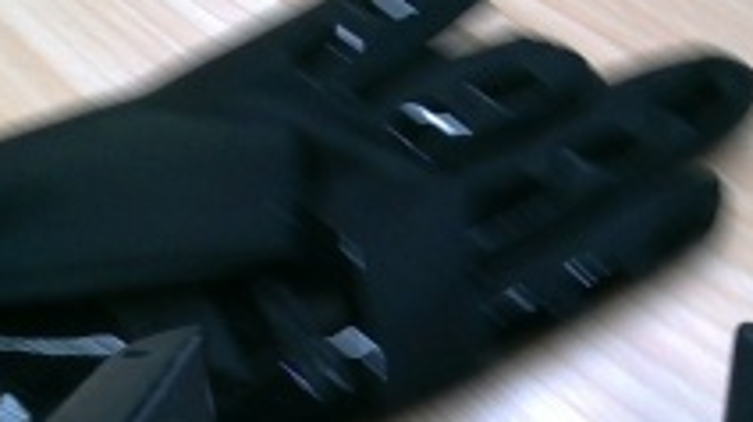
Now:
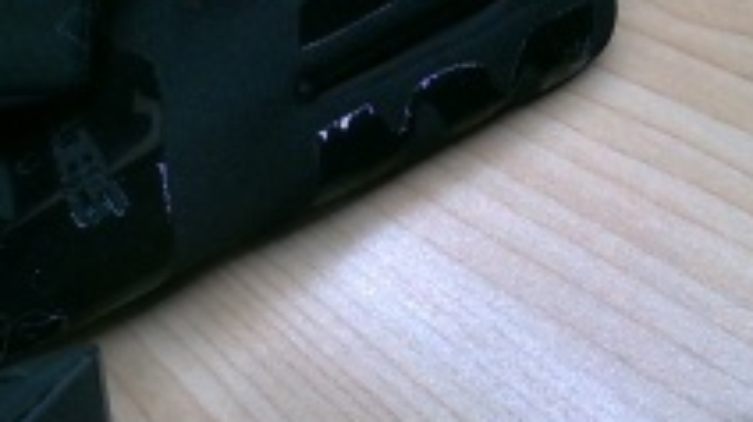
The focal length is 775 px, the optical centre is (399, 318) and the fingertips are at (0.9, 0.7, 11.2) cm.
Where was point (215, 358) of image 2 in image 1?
out of view
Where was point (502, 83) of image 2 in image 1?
[630, 266]
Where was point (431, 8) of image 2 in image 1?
[575, 203]
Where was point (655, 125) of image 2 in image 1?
out of view
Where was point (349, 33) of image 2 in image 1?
[507, 219]
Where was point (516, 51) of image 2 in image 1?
[641, 238]
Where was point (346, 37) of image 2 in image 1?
[504, 222]
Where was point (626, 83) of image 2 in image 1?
[729, 265]
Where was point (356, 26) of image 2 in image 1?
[513, 213]
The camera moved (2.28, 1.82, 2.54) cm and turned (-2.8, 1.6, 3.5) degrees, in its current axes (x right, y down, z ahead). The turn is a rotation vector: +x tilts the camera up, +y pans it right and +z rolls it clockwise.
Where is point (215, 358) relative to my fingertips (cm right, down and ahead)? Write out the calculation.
Same point in image 1: out of view, so can't triangulate
Depth ≈ 10.9 cm
Right of the camera = (x - centre x) · depth / focal length = (215 - 399) · 10.9 / 775 = -2.6 cm
Down from the camera = (y - centre y) · depth / focal length = (358 - 318) · 10.9 / 775 = 0.6 cm
From the fingertips = (right, down, depth) - fingertips = (-2.6, 0.6, 10.9) - (0.9, 0.7, 11.2) = (-3.5, -0.1, -0.3) cm
Is that point where the fingertips would close? maybe
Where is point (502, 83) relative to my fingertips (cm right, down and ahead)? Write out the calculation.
Same point in image 1: (630, 266)
Lens distortion: small
Without the rotation = (630, 266) rotated by (2.8, -1.6, -3.5) degrees = (603, 215)
Shift in y = 215 - 83 = 132 px
Pixels from centre = 215 - 318 = -103 px
Depth = (focal length · move down - pixels from centre · move ahead) / shift = (775 · 1.82 - (-103) · 2.54) / 132 = (1410.5 - (-261.62)) / 132 = 1672.12 / 132 = 12.7 cm
Right of the camera = (x - centre x) · depth / focal length = (502 - 399) · 12.7 / 775 = 1.7 cm
Down from the camera = (y - centre y) · depth / focal length = (83 - 318) · 12.7 / 775 = -3.9 cm
From the fingertips = (right, down, depth) - fingertips = (1.7, -3.9, 12.7) - (0.9, 0.7, 11.2) = (0.8, -4.6, 1.5) cm
Is that point where the fingertips would close? no
